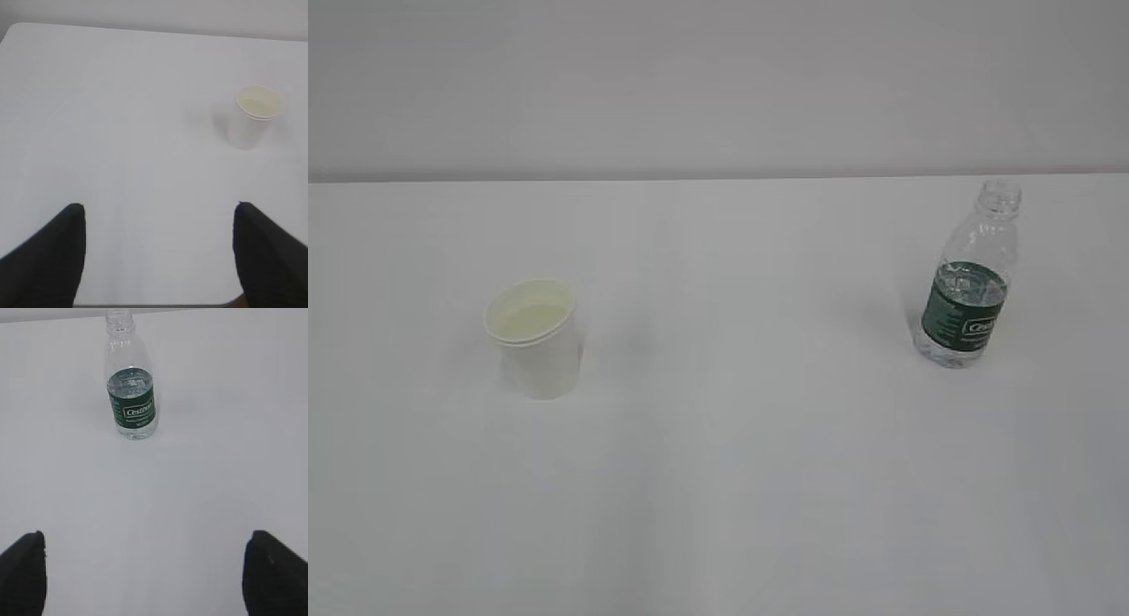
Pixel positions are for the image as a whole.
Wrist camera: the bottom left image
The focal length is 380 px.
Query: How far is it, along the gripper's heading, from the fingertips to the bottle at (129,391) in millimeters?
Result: 356
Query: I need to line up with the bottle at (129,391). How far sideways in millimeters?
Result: left by 7
